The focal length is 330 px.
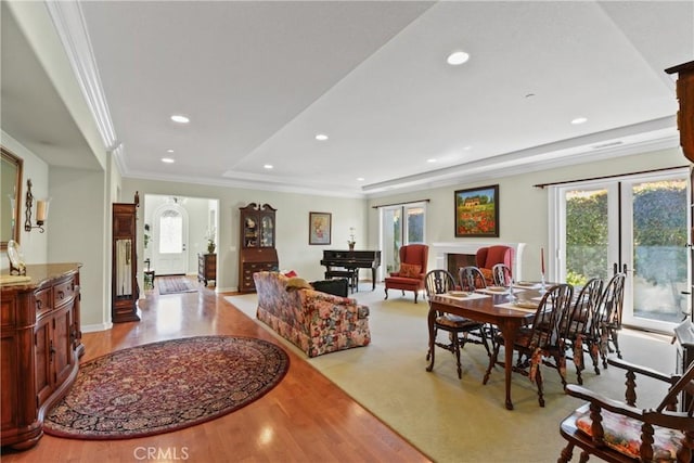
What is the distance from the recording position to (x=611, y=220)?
491cm

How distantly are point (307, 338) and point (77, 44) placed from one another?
3.20 metres

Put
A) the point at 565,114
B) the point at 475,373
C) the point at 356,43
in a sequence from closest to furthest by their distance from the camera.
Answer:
the point at 356,43, the point at 475,373, the point at 565,114

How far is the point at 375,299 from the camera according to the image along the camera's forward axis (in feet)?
22.6

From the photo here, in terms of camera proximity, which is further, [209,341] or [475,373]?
[209,341]

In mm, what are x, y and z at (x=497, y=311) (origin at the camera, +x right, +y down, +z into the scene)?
(1250, 668, 2725)

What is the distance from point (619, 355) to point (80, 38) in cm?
562

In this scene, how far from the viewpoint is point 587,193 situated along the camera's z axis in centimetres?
525

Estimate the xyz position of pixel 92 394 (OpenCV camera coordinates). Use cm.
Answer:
(-212, 136, 273)

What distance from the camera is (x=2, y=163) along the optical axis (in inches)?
110

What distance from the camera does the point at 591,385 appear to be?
2961mm

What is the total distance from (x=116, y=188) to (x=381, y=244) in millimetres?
6498

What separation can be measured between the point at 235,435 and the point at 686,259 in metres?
5.67

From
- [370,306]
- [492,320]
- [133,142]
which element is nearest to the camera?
[492,320]

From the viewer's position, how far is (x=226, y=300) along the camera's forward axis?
6.72m

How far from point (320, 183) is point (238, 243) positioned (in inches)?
101

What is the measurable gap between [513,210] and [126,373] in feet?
20.7

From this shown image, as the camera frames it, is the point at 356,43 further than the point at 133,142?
No

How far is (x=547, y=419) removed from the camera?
2.39 m

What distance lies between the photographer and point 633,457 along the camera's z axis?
1336 mm

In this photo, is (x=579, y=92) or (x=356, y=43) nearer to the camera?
(x=356, y=43)

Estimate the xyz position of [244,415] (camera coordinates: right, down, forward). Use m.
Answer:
(-0.76, 1.37, 2.43)

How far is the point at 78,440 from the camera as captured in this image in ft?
7.02
